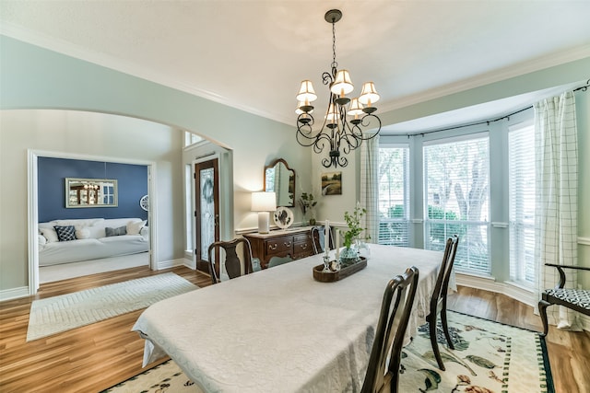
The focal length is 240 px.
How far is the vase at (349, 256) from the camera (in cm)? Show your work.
Edge pixels: (350, 243), (350, 265)
Physical size ~ 17.9 cm
Size in the image = 265 - 243 = 22 px
Distance from the camera = focal length * physical size / size in the image = 240 * 17.9 / 22 = 195.3 cm
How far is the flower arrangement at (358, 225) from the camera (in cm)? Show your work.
Edge pixels: (357, 203), (360, 240)
Physical size ~ 31.5 cm
Size in the image = sqrt((360 - 357)**2 + (240 - 203)**2) = 37 px
Distance from the camera = focal length * physical size / size in the image = 240 * 31.5 / 37 = 204.3 cm
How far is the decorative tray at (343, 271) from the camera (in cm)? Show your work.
Edge pixels: (312, 275), (366, 265)
Physical size ~ 41.0 cm
Size in the image = sqrt((366 - 312)**2 + (275 - 265)**2) = 55 px
Distance from the camera = focal length * physical size / size in the image = 240 * 41.0 / 55 = 178.9 cm
